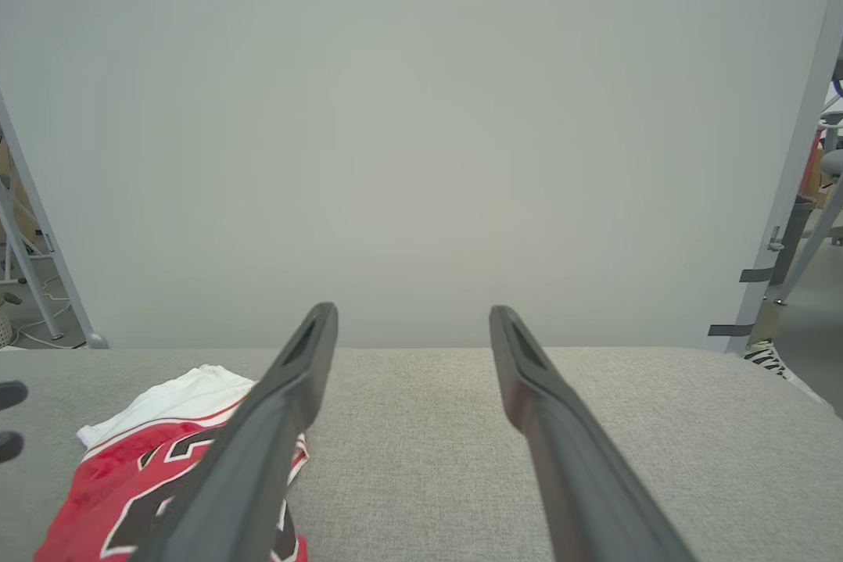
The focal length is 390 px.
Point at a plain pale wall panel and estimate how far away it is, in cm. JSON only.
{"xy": [401, 155], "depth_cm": 54.6}
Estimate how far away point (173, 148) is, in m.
0.592
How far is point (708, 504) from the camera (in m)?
0.241
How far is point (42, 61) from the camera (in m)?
0.566
